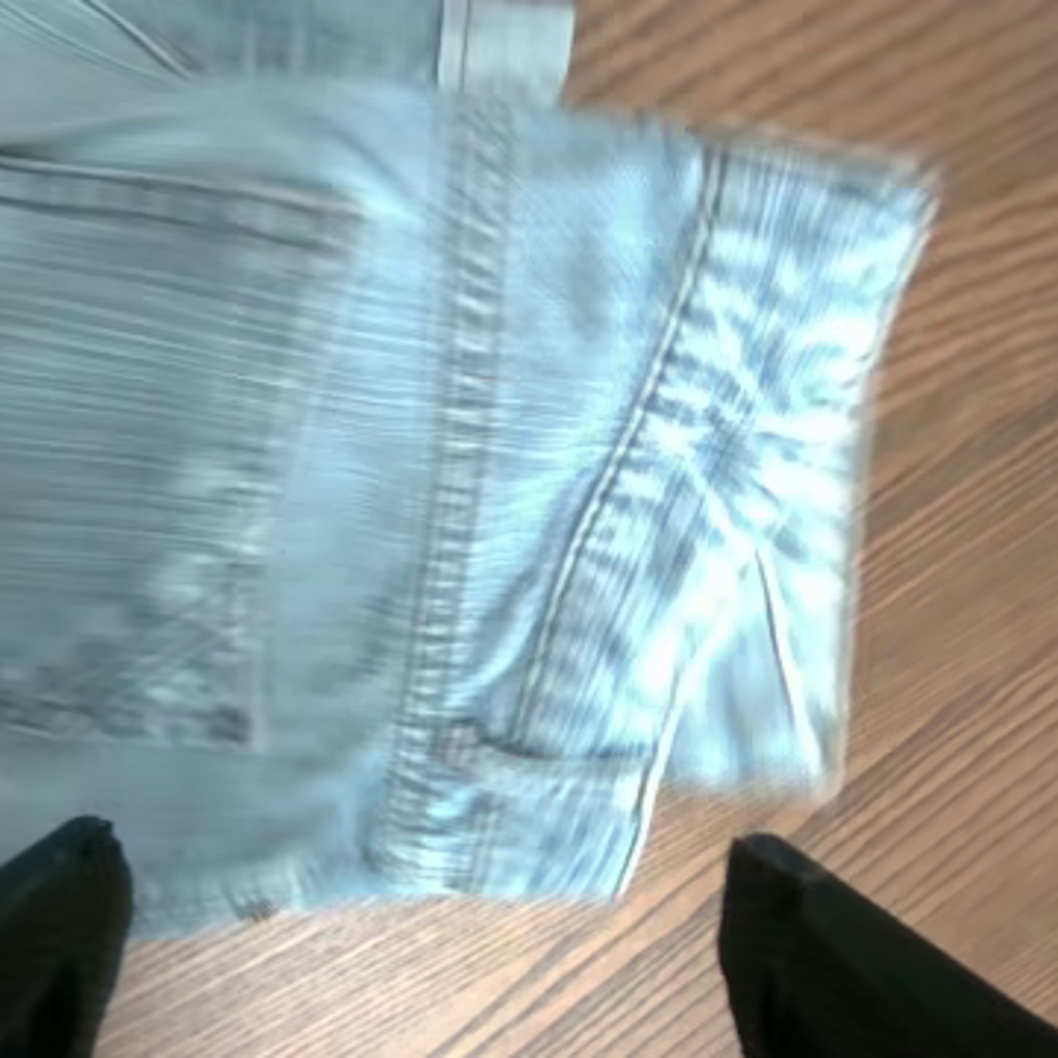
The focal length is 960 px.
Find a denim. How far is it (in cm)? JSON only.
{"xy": [195, 465], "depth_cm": 25.0}
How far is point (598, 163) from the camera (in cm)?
26.6
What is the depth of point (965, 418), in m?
0.319
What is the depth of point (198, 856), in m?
0.270
